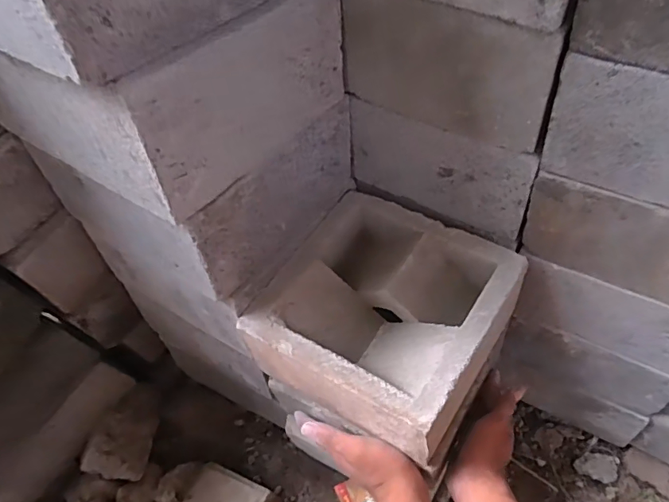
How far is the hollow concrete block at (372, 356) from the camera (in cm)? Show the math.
Edge pixels: (276, 273), (488, 371)
Actual span ≈ 23.4 cm
Span in the image = sqrt((488 - 276)^2 + (371 - 273)^2) = 234 px
Focal length ≈ 490 px
Depth = focal length * actual span / span in the image = 490 * 23.4 / 234 = 49.0 cm
